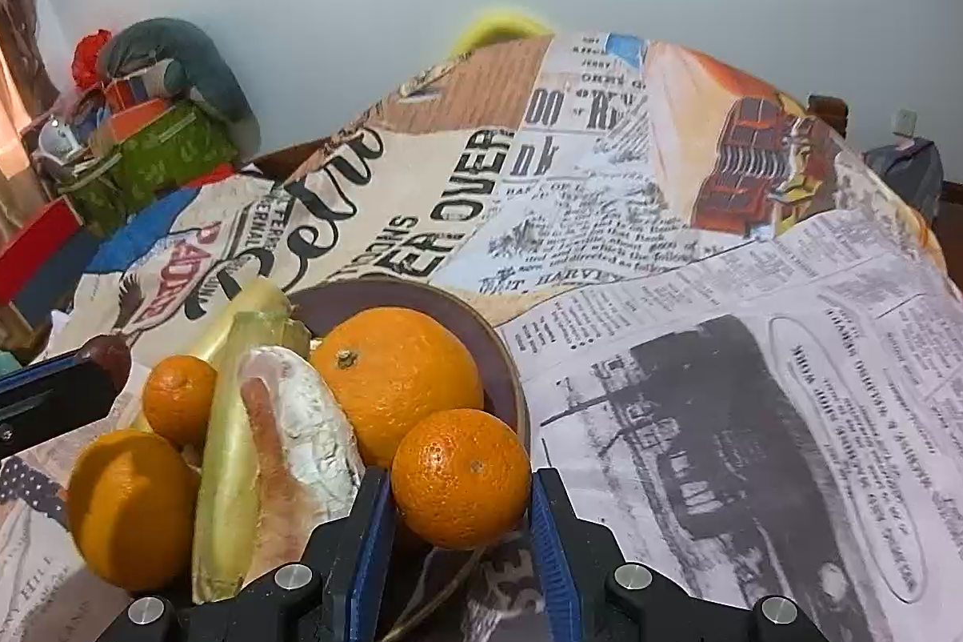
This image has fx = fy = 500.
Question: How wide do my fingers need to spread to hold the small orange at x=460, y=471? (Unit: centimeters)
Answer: 3.2 cm

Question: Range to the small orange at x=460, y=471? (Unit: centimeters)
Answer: 10.6 cm

